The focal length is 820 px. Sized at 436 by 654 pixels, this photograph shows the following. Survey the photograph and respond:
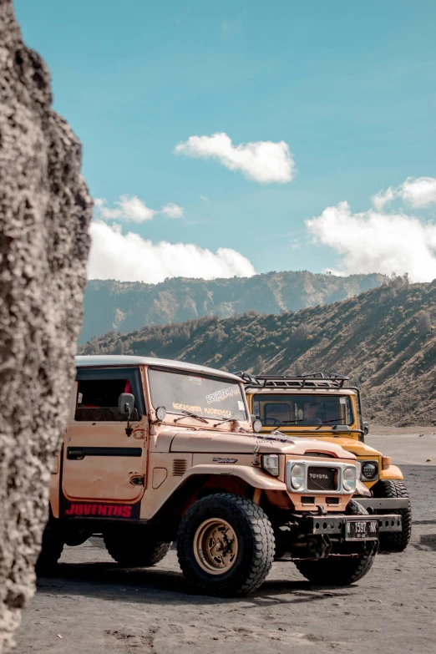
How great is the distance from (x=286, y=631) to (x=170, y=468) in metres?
2.16

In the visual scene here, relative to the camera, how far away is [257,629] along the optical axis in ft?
19.9

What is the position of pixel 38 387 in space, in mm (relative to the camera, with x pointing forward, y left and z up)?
(2107, 461, -156)

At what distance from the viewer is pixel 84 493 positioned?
8.16m

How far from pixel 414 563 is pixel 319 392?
3.32 meters

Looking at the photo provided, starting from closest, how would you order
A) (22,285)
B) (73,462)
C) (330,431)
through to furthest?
(22,285) < (73,462) < (330,431)

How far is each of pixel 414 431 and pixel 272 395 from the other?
101 feet

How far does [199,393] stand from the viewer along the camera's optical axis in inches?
343

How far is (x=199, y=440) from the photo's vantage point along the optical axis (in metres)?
7.71

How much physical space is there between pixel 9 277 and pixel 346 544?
668 centimetres

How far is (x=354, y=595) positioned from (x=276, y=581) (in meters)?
1.03

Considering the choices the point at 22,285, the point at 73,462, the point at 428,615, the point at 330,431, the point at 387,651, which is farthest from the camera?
the point at 330,431

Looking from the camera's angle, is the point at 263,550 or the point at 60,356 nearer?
the point at 60,356

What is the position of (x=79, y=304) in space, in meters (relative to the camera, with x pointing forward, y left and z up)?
(2.31, 0.39, 0.06)

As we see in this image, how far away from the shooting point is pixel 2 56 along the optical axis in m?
1.98

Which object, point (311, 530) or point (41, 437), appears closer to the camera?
point (41, 437)

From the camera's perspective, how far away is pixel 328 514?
25.6 ft

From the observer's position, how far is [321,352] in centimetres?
6631

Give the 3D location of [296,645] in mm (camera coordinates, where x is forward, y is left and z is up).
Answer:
(5633, -535, -2179)

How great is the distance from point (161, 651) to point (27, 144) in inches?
165

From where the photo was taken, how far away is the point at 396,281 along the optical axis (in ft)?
242

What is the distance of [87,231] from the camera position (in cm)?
235
